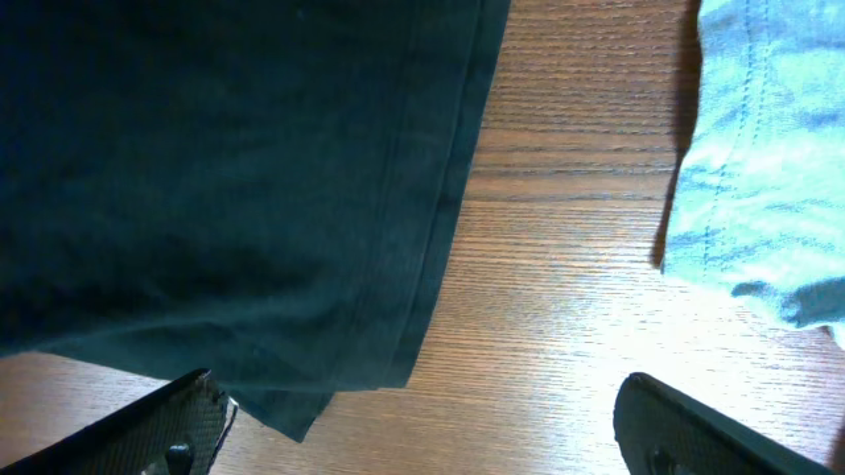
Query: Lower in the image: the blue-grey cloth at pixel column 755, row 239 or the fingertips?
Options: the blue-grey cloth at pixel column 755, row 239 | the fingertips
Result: the fingertips
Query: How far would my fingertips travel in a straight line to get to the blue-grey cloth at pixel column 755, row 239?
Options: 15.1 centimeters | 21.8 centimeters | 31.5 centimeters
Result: 15.1 centimeters
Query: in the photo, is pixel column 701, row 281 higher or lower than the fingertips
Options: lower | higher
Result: higher
